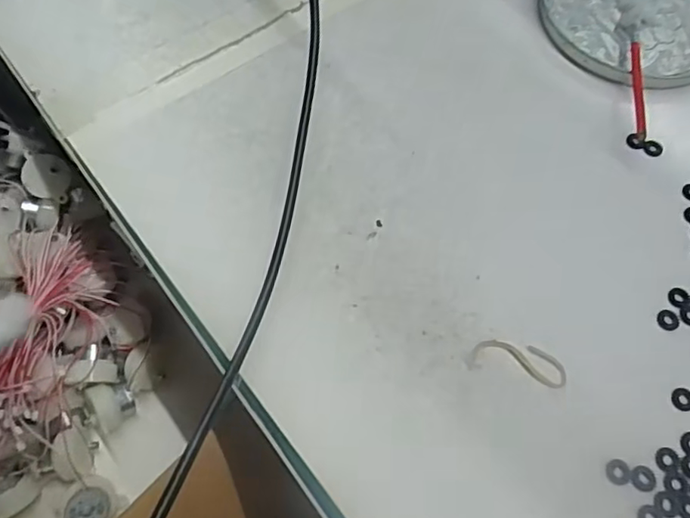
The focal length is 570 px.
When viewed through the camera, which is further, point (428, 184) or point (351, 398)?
point (428, 184)

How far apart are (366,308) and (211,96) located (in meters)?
0.17

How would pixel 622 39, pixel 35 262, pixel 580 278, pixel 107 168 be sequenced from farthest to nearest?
pixel 35 262
pixel 622 39
pixel 107 168
pixel 580 278

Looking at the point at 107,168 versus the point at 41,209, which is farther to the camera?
the point at 41,209

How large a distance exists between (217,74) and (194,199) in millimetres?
90

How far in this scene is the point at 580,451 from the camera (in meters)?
0.26

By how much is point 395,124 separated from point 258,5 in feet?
0.43

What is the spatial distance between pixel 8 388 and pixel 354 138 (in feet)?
0.85

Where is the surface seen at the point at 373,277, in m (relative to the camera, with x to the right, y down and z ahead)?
(0.015, 0.009, 0.298)

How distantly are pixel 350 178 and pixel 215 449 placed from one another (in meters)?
0.17

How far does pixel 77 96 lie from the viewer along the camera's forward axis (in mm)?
349

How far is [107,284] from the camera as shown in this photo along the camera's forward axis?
16.34 inches

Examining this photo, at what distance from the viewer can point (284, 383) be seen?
0.893 feet

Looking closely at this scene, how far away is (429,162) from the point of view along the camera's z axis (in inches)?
12.93

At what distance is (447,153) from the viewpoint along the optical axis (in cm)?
33.1

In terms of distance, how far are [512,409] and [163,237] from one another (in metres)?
0.20

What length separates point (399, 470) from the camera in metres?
0.26

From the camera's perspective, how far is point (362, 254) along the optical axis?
11.95 inches

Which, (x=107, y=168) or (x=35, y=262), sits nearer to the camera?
(x=107, y=168)

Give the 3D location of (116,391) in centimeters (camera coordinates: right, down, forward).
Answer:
(-15.7, 9.0, 40.4)

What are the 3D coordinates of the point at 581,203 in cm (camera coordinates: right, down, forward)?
(13.3, -3.1, 31.7)

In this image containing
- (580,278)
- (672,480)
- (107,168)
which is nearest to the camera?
(672,480)

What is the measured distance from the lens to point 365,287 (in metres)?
0.29
